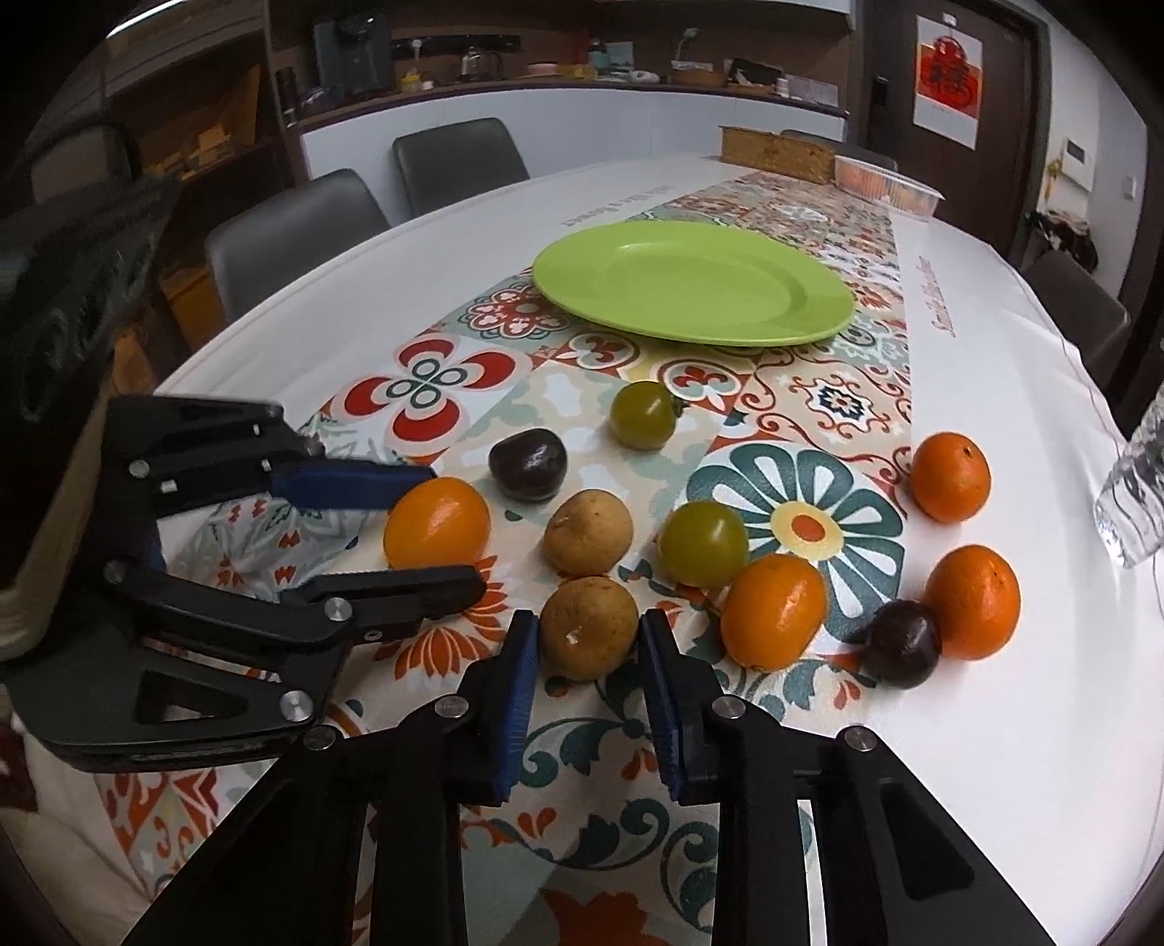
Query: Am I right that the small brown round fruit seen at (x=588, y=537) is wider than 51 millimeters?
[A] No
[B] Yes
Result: A
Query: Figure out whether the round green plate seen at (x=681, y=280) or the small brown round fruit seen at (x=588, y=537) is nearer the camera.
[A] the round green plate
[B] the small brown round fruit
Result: B
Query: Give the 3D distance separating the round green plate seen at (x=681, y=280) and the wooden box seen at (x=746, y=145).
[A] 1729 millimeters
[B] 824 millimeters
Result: B
